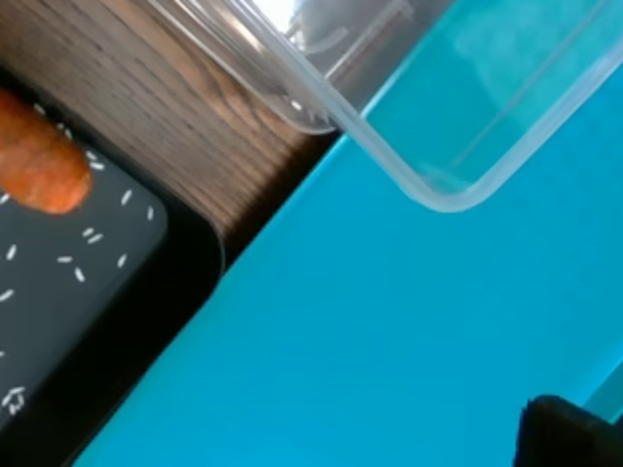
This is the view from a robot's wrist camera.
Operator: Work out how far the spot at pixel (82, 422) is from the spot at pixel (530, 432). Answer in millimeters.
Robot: Roughly 213mm
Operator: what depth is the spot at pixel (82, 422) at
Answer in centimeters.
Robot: Roughly 26.4cm
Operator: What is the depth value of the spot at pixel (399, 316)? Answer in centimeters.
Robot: Roughly 34.9cm
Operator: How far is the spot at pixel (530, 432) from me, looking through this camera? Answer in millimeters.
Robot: Roughly 100mm
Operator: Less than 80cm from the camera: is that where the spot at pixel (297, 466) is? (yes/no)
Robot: Yes
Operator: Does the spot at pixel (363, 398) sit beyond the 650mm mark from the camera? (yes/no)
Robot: No
